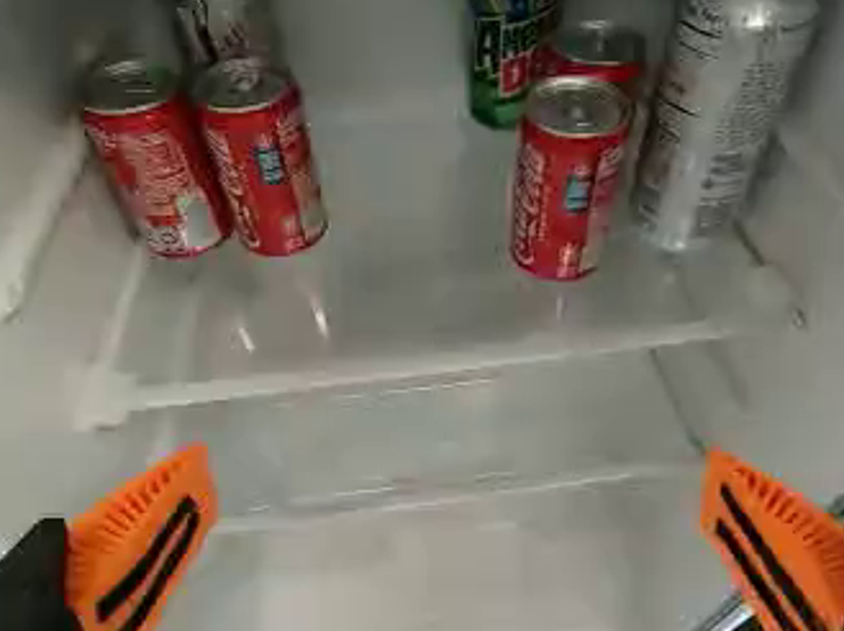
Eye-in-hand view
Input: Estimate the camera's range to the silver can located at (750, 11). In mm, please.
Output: 275 millimetres
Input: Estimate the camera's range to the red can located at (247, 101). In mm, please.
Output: 315 millimetres
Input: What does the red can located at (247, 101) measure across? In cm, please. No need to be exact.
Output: 5 centimetres
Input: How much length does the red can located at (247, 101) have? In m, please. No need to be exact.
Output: 0.11 metres
